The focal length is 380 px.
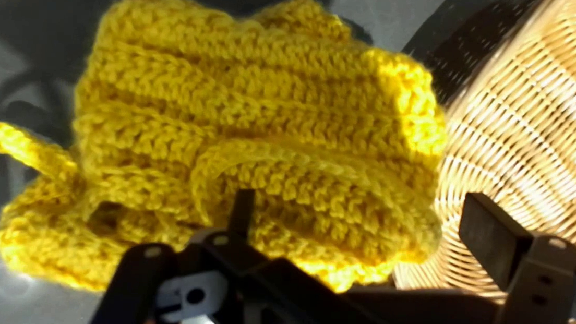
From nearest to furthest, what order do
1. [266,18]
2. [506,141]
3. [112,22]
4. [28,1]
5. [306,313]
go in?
[306,313] → [112,22] → [266,18] → [28,1] → [506,141]

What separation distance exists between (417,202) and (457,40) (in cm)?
11.4

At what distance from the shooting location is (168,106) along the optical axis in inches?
5.83

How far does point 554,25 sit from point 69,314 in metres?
0.322

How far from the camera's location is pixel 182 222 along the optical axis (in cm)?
15.5

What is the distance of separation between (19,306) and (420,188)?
0.242 meters

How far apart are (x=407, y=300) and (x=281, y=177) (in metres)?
0.066

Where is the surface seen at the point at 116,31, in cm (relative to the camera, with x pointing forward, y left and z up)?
(13.9, 6.2, 4.7)

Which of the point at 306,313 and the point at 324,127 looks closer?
the point at 306,313

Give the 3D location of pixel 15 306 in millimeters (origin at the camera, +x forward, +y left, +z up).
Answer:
(231, 164, -87)

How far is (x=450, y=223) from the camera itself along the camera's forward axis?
0.226 m

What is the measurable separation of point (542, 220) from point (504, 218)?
5.05 inches

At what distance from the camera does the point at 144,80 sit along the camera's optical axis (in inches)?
5.65

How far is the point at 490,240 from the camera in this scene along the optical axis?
0.453ft

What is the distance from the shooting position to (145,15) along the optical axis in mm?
137

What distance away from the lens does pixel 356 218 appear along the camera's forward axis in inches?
5.58

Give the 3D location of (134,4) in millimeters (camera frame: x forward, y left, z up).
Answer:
(137, 54, 56)

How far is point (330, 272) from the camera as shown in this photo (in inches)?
5.73

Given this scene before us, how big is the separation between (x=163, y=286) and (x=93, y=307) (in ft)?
0.562

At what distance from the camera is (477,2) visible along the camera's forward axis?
20.1cm

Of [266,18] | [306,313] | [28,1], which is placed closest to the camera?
[306,313]

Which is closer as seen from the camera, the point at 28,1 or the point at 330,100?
the point at 330,100

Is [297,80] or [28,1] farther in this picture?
[28,1]
